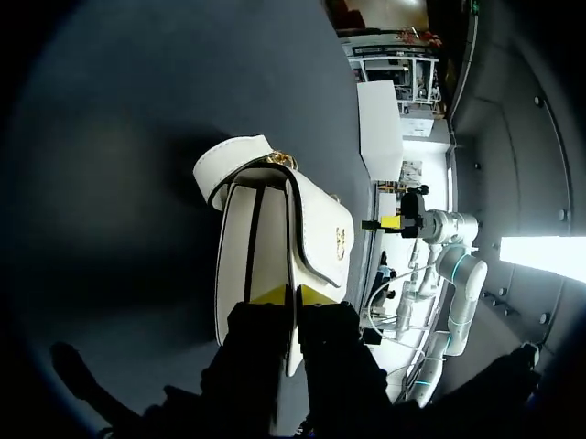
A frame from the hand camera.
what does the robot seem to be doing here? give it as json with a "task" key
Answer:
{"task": "gripping or handling a white handbag on a dark table"}
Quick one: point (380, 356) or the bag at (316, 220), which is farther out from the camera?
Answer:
Point (380, 356).
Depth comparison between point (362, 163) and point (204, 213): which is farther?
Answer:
Point (362, 163).
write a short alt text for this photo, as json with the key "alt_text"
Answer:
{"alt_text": "wrist camera view of a gripper at a white handbag with gold hardware on a dark surface, with a robot arm in the background"}
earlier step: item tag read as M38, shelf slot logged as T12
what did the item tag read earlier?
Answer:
M38
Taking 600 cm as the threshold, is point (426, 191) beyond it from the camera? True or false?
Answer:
False.
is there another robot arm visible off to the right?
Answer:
yes, there is
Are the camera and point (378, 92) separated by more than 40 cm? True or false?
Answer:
True.
